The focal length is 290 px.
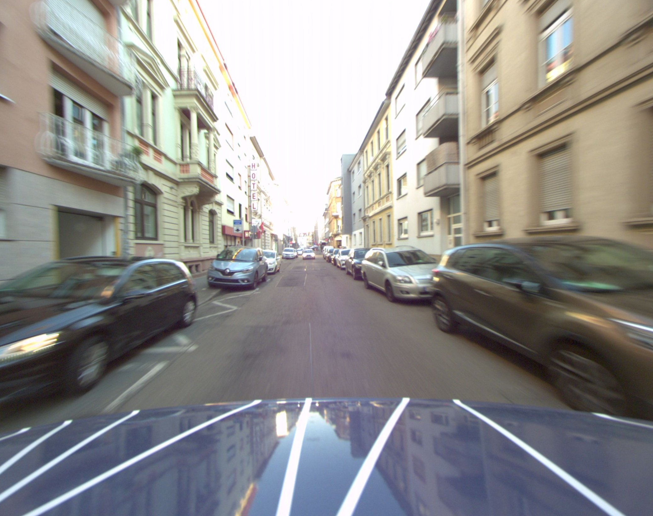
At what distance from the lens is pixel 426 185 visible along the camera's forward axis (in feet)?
42.9

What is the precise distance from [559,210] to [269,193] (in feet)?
124

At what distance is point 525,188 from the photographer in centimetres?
821

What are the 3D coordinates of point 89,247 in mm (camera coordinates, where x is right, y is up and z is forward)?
(-7252, 316, 8313)

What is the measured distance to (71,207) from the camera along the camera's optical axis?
21.9 ft

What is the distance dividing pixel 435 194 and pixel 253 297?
336 inches

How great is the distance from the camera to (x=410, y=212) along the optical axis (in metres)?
17.3

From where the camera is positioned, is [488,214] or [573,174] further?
[488,214]

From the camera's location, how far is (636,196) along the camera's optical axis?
5.58 metres

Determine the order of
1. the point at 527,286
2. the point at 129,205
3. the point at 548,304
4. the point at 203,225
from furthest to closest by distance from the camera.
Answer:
the point at 203,225, the point at 129,205, the point at 527,286, the point at 548,304

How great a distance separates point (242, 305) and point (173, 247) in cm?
577

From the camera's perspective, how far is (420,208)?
15753 millimetres

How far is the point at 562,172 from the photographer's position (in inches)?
289

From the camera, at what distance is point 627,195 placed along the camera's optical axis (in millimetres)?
5727

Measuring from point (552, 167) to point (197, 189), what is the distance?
41.6ft

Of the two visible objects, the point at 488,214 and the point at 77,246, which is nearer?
the point at 77,246

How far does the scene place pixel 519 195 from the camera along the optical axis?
847cm

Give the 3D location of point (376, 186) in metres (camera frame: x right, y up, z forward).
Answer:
(4.28, 6.29, 25.51)

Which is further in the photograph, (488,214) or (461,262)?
(488,214)

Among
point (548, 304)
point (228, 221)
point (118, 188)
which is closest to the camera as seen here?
point (548, 304)

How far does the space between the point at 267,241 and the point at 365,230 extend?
15.1m

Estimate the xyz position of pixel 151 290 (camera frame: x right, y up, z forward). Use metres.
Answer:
(-2.87, -0.53, 4.53)

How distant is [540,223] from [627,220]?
2.16m
